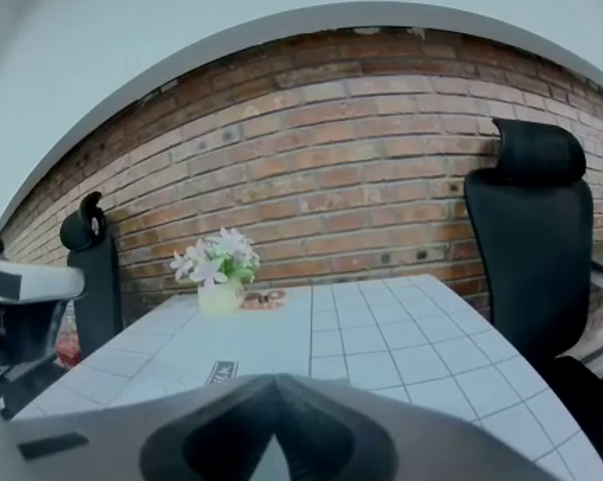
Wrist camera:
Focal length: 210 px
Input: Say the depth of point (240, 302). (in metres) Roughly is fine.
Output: 0.49
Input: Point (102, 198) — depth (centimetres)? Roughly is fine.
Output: 63
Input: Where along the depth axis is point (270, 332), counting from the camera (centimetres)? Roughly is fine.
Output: 36
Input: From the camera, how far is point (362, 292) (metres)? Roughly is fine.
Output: 0.48
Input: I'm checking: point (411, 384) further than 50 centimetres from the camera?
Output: No.
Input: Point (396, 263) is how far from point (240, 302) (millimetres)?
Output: 447
